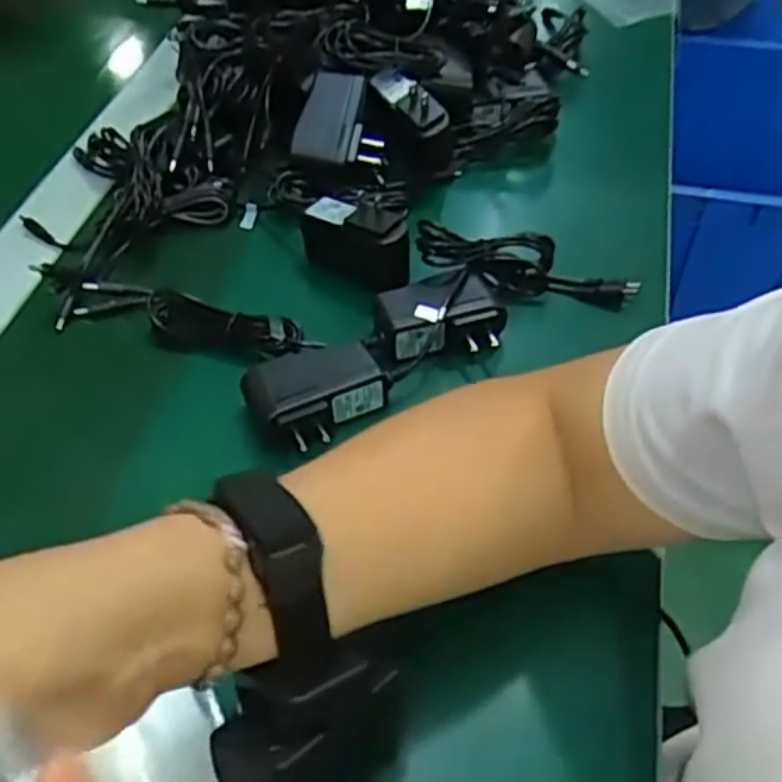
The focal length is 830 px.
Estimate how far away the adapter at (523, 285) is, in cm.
49.3
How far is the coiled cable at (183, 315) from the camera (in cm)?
49.4
